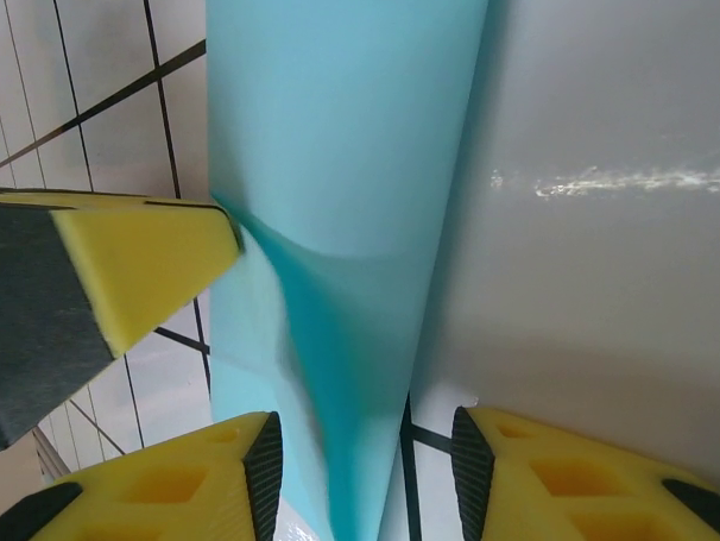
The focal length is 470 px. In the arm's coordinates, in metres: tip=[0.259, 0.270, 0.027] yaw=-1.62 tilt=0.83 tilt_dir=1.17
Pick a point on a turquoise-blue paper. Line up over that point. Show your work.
Turquoise-blue paper: pixel (340, 71)
Going straight down, the gripper lands at: (418, 405)
Error right in the picture: about -0.017 m
Error up in the picture: about 0.071 m
Picture right, in the arm's axes = (cos(yaw), sin(yaw)) = (cos(-1.62), sin(-1.62)) = (-0.049, -0.999)
Picture up, in the arm's axes = (-sin(yaw), cos(yaw)) = (0.999, -0.049)
Move = error right * picture right + error up * picture up = -0.017 * (-0.049, -0.999) + 0.071 * (0.999, -0.049) = (0.072, 0.014) m
New position = tip + move = (0.259, 0.270) + (0.072, 0.014) = (0.331, 0.284) m
Length of the move = sqrt(0.072^2 + 0.014^2) = 0.073 m
Already lined up (within 0.02 m)? 0.073 >= 0.02, so no
